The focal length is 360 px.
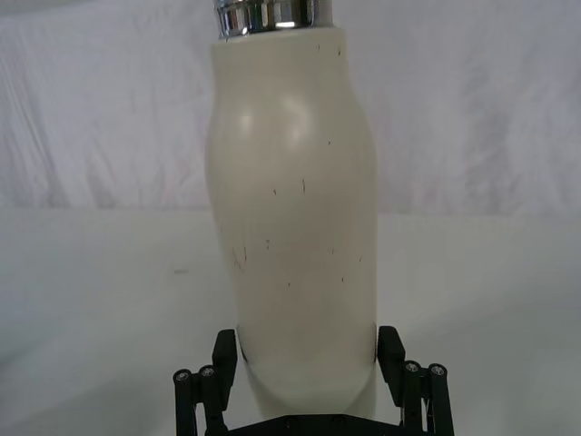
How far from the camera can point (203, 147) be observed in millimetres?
570

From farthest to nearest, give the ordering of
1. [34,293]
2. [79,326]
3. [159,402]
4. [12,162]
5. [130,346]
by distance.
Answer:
[12,162] > [34,293] > [79,326] > [130,346] > [159,402]

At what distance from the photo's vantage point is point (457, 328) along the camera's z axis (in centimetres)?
27.0

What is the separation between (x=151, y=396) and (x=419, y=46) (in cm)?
46.6

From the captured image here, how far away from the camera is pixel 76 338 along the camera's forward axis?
303 mm

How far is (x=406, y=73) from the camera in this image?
1.494 ft

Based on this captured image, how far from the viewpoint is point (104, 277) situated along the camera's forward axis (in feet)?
1.292

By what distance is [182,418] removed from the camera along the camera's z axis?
0.127 meters

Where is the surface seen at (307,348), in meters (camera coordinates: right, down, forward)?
(0.005, 0.049, 0.141)

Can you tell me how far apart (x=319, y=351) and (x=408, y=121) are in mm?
411

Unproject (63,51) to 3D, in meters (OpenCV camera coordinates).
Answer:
(-0.370, -0.276, 0.567)

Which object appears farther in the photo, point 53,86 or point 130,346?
point 53,86

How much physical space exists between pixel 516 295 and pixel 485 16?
1.064 feet

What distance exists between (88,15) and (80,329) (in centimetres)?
47.8

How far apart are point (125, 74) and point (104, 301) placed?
0.378m

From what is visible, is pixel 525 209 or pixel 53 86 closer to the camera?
pixel 525 209

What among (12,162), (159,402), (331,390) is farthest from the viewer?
(12,162)

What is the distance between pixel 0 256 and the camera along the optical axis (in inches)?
18.79

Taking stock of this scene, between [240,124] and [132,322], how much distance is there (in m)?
0.264

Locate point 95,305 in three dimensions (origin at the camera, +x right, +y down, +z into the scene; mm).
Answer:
(-192, 80, 345)

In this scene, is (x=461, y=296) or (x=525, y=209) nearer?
(x=461, y=296)

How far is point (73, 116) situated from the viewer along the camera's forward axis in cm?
61.0

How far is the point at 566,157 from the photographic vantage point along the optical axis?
1.475 feet
